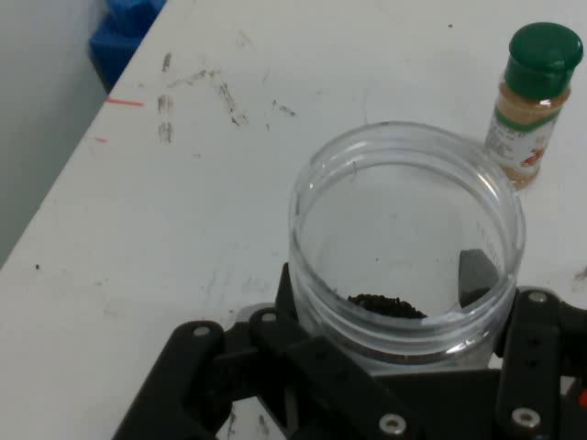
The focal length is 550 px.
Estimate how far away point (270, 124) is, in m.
0.407
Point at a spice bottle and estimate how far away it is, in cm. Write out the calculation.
Location: (545, 49)
Edge pixels: (499, 93), (559, 113)
Apparent size = √((559 − 499)² + (113 − 93)²) = 63 px
Physical size ≈ 3.3 cm
Distance = focal length × physical size / apparent size = 550 × 3.3 / 63 = 28.8 cm
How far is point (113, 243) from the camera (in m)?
0.358
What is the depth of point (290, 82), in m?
0.430
